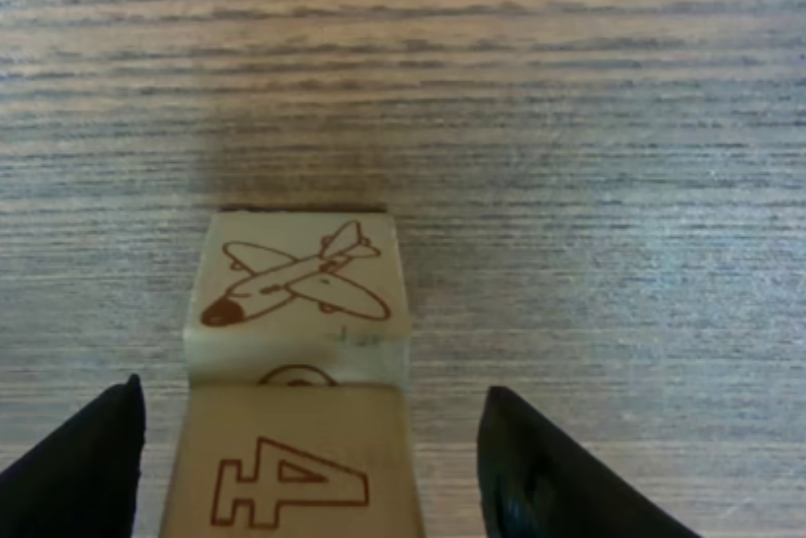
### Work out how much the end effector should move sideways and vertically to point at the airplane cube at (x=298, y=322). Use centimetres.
left: 0.1 cm, up: 1.9 cm

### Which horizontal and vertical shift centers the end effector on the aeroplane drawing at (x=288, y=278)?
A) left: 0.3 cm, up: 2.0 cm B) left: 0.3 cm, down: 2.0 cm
A) left: 0.3 cm, up: 2.0 cm

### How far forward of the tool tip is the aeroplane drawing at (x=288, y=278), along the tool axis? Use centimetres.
0.6 cm

